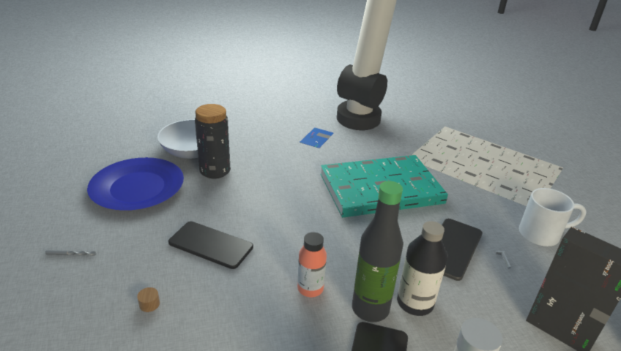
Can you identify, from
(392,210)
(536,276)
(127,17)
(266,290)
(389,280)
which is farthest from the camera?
(127,17)

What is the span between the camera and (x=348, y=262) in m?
0.854

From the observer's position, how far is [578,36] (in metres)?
1.978

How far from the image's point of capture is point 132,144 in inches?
44.91

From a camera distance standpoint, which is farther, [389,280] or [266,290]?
[266,290]

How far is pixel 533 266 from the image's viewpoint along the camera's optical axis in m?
0.866

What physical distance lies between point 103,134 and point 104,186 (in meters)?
0.233

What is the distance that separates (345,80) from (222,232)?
0.530 metres

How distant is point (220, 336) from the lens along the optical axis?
0.715 m

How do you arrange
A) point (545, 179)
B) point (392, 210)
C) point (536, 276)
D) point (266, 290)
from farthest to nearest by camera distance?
1. point (545, 179)
2. point (536, 276)
3. point (266, 290)
4. point (392, 210)

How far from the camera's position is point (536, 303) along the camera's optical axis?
73.8 centimetres

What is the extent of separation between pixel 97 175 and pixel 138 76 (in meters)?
0.545

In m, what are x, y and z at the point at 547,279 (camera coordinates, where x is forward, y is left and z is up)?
(0.709, -0.341, -0.150)

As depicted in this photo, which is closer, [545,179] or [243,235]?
[243,235]

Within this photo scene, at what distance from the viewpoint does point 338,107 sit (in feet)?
4.171

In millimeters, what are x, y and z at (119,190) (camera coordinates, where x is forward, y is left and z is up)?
(986, 383, -30)

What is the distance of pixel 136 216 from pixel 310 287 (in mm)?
377

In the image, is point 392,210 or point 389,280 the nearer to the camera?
point 392,210

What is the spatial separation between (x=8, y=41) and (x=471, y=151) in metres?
1.521

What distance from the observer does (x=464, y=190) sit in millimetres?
1050

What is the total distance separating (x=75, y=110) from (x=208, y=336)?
81.6 centimetres

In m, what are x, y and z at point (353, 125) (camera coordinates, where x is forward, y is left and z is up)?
(1.239, -0.108, 0.126)

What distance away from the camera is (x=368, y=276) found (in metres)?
0.700
